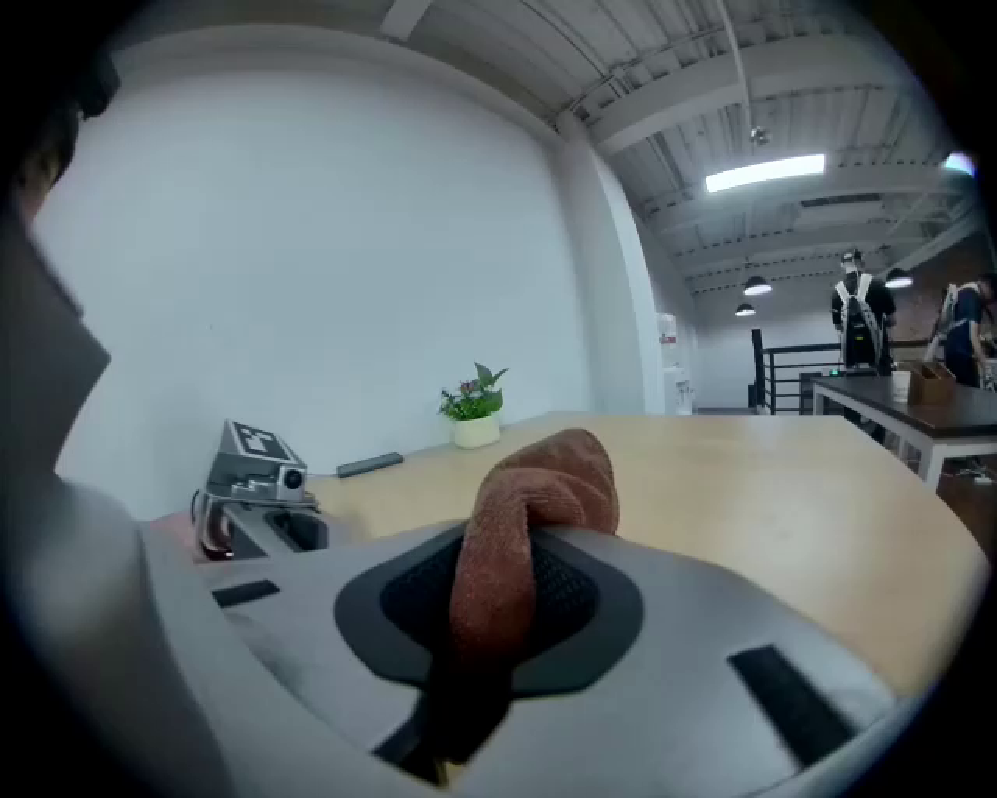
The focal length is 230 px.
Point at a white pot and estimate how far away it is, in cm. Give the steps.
Position in the image: (475, 432)
Opposite edges: (452, 437), (499, 427)
Apparent size = sqrt((499 - 452)**2 + (437 - 427)**2) = 48 px
Physical size ~ 13.3 cm
Depth = focal length * physical size / apparent size = 230 * 13.3 / 48 = 63.7 cm
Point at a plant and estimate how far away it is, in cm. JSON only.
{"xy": [472, 393], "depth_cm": 60.5}
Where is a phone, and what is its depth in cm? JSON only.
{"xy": [369, 463], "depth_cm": 53.2}
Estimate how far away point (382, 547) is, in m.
0.069
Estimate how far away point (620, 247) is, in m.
1.112
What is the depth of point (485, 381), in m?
0.638
